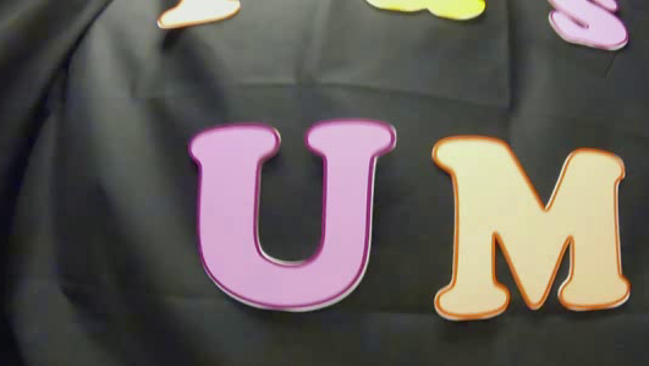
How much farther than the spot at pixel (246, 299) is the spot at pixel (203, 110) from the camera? 4.1 inches
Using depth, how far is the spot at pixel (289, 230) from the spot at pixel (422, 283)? 8.0 inches
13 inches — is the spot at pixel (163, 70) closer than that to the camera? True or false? false
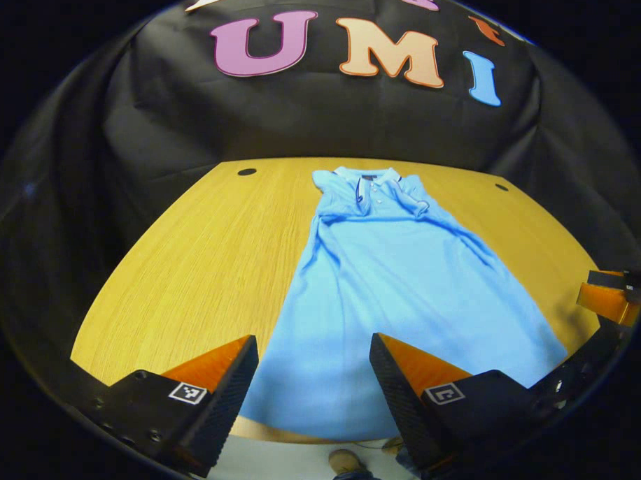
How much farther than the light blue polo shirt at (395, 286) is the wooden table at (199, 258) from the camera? 1.6 inches
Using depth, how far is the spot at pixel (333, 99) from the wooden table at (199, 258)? 22.2 inches
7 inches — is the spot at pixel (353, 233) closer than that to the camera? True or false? false
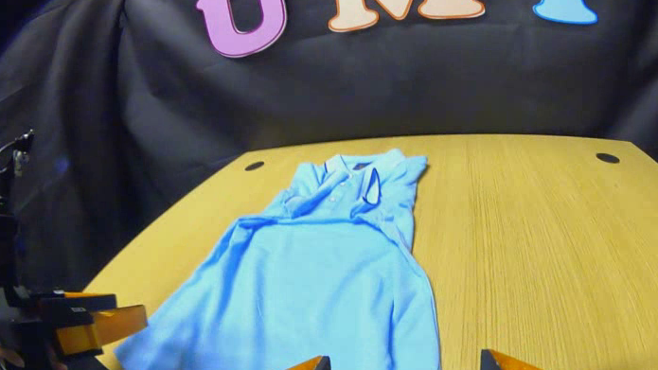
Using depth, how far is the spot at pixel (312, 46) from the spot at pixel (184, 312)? 26.4 inches
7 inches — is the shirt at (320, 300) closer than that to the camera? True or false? false
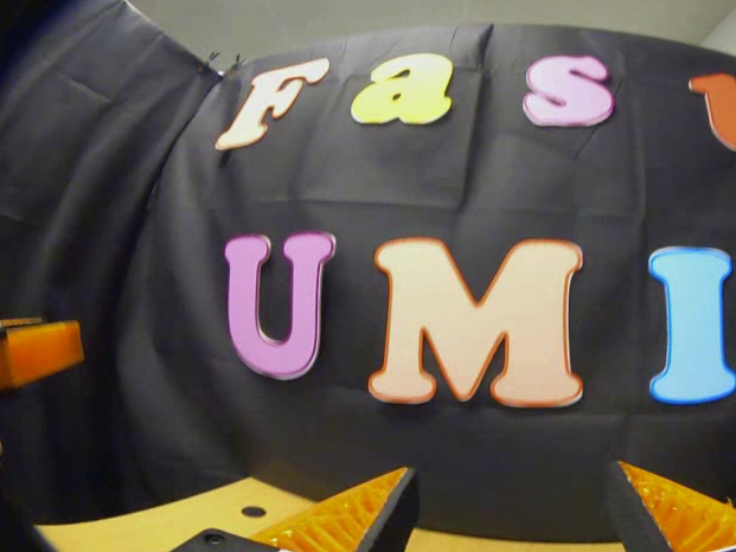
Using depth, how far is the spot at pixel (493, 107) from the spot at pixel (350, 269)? 16.7 inches
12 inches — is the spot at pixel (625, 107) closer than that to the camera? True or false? false
